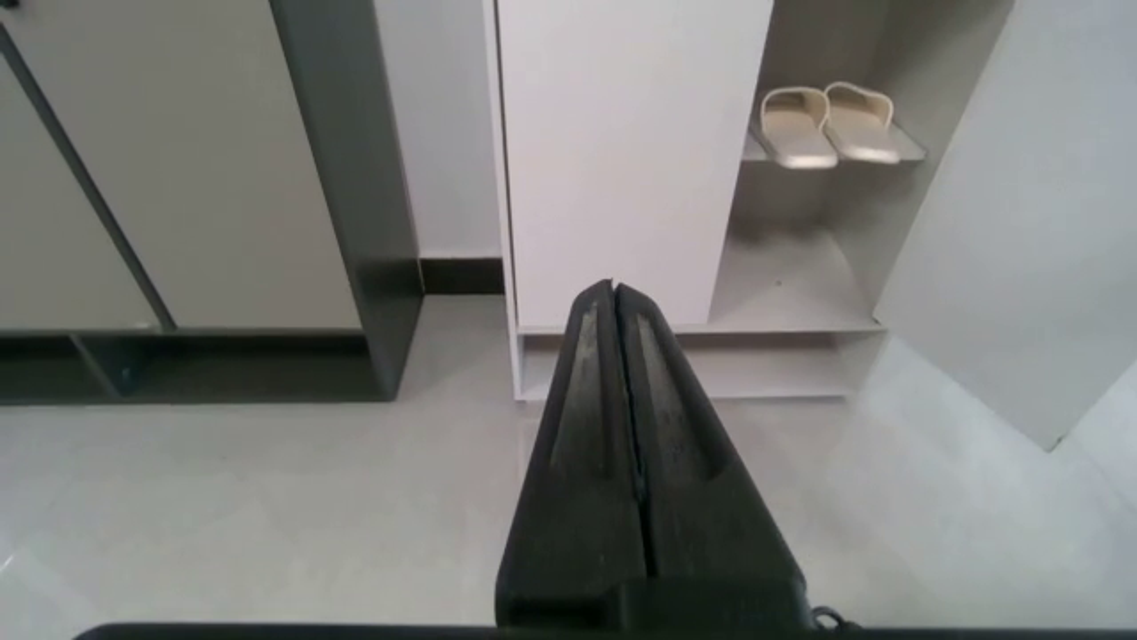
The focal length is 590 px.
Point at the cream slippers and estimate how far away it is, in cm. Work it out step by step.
Location: (835, 125)
Edge pixels: (757, 131), (890, 120)
Size in the image = sqrt((890 - 757)^2 + (131 - 120)^2) = 133 px
True size ≈ 15.8 cm
Depth = focal length * true size / size in the image = 590 * 15.8 / 133 = 70.1 cm
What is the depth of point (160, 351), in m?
0.86
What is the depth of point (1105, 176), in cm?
47.7
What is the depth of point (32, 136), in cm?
58.6
